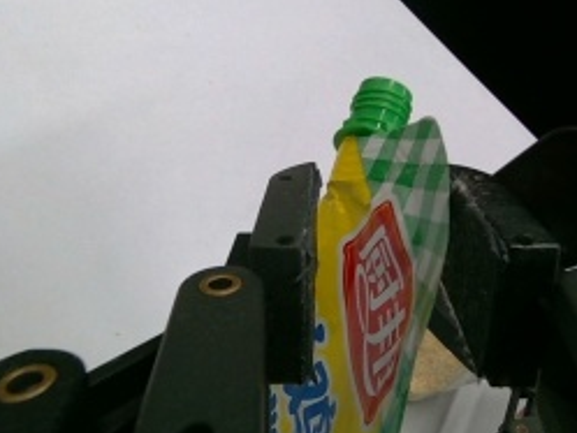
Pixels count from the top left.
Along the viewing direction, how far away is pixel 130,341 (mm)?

256 mm.

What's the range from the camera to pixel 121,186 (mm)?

293 mm.

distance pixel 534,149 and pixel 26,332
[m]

0.271 m.

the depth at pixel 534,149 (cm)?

26.8 cm.

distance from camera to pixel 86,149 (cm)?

29.3 cm.

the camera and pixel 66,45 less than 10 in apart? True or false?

False.

